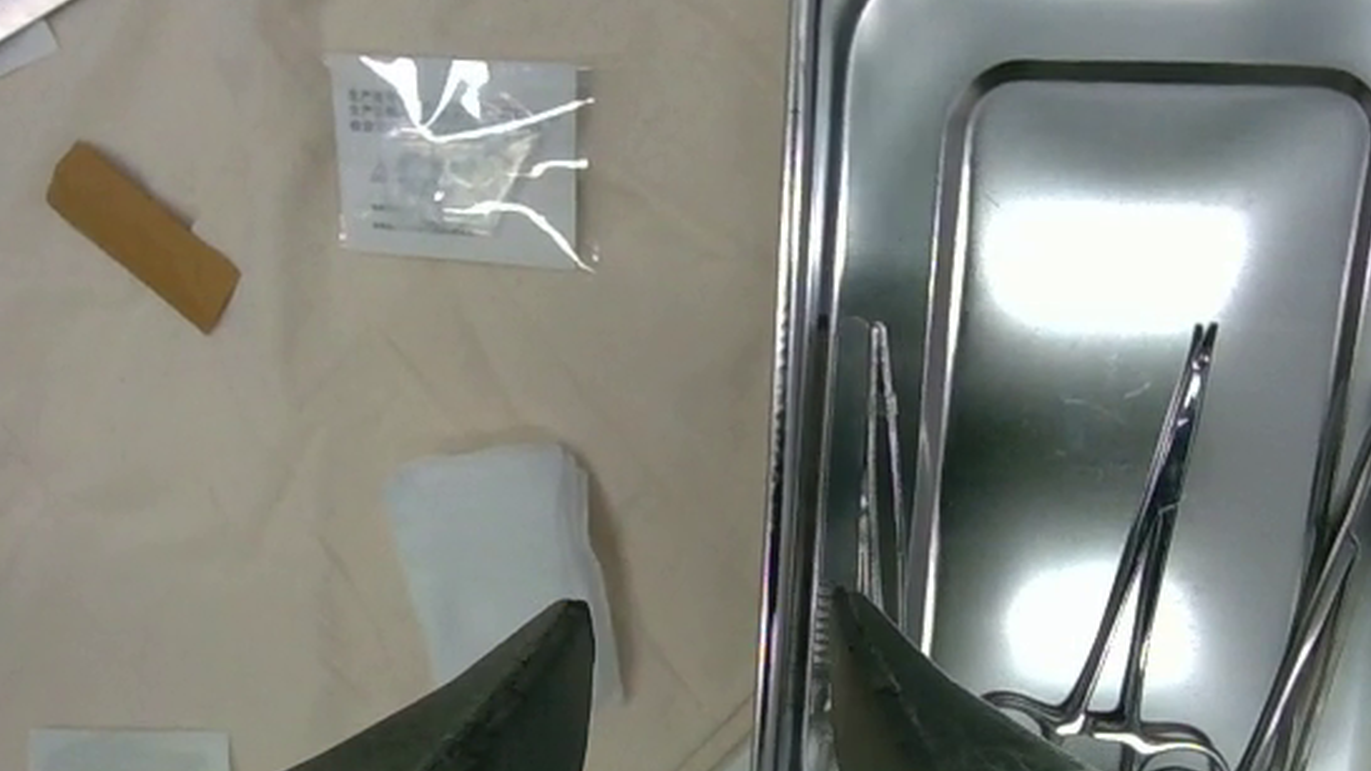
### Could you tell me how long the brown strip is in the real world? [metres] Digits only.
0.062

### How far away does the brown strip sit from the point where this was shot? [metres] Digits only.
0.267

